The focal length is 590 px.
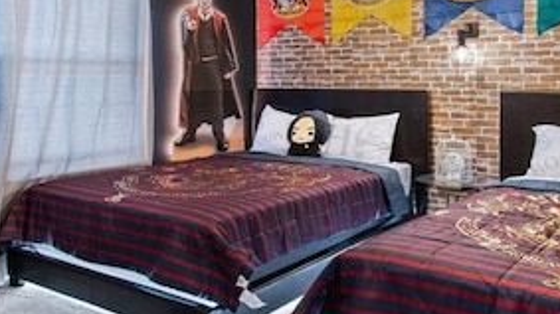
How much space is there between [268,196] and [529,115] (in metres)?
1.89

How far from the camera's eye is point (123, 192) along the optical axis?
3.26 m

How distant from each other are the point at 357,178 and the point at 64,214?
1683 millimetres

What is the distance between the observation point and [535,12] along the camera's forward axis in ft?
12.5

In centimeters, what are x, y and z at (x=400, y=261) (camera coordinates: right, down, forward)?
(40, 34, 203)

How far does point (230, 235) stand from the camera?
106 inches

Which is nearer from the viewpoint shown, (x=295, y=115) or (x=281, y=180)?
(x=281, y=180)

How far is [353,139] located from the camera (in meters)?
4.35

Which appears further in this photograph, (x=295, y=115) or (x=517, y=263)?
(x=295, y=115)

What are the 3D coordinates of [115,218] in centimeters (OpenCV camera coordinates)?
(-80, 29, 296)

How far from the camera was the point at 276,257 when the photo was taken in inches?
115

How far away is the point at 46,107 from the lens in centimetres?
371

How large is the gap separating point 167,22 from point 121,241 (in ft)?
7.00

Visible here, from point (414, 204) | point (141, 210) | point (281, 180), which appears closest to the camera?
point (141, 210)

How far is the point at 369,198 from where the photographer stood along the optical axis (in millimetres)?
3680

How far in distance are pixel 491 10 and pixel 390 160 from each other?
1.30m

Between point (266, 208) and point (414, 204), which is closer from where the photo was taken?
point (266, 208)

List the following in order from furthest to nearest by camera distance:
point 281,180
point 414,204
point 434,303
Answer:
point 414,204, point 281,180, point 434,303

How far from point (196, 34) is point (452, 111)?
2.09m

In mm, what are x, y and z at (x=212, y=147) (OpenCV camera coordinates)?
(-555, -96, 4962)

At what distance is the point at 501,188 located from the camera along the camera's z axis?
10.6 feet

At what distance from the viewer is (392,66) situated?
453 cm

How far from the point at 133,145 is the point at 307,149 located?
4.10 ft
